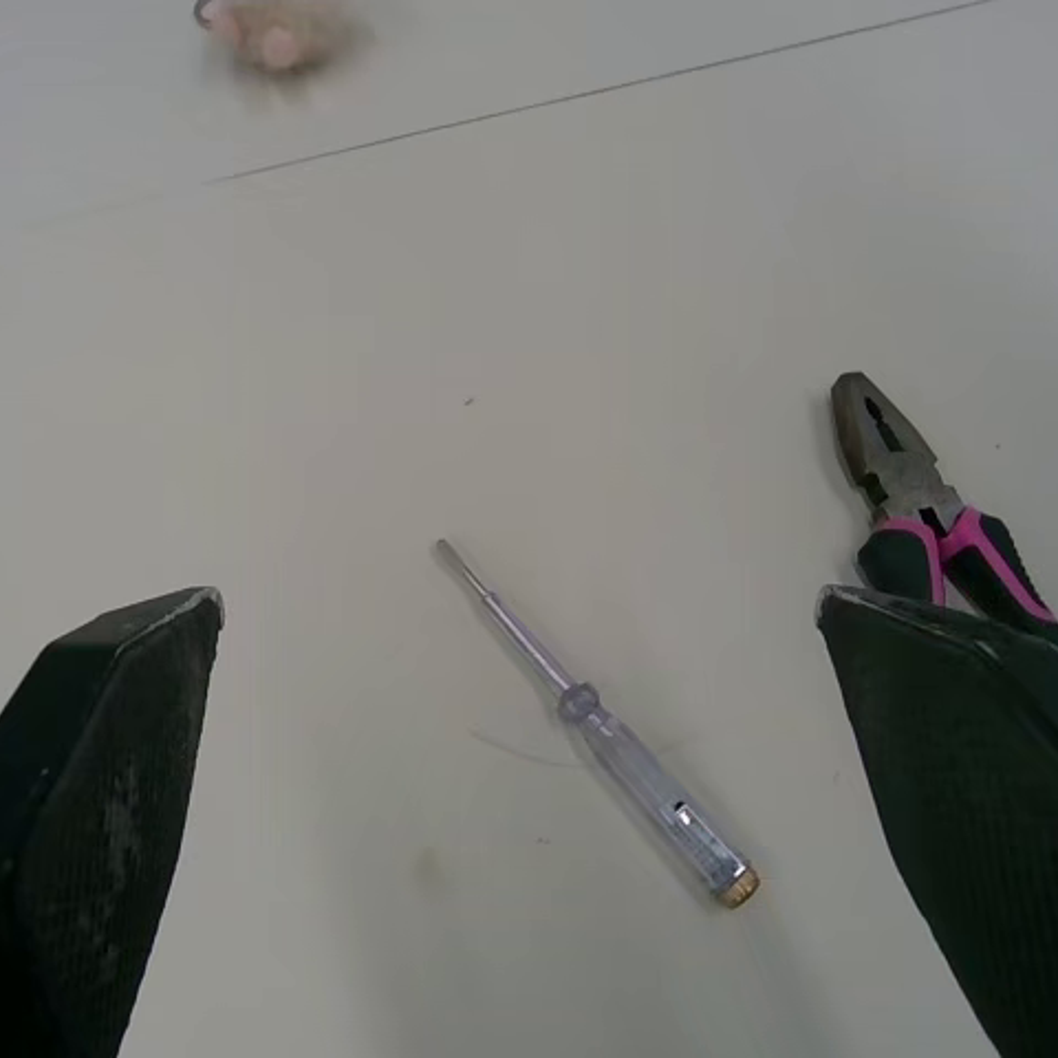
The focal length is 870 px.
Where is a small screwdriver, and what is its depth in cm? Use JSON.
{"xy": [602, 728], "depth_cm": 25.4}
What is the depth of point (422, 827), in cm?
24.2
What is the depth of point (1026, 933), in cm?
6.7
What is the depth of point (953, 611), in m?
0.084
